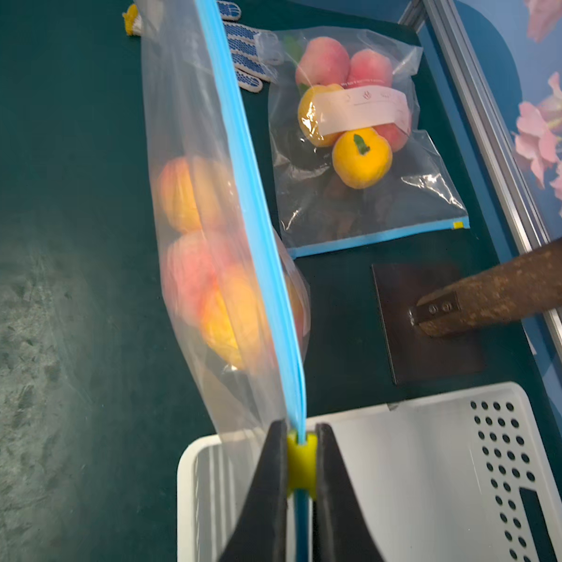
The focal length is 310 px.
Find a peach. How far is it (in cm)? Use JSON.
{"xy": [322, 67], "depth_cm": 44.8}
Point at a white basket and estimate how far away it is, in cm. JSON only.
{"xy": [428, 473], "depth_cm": 35.3}
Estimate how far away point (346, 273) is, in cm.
41.5
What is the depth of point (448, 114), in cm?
57.0
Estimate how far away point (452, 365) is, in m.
0.406
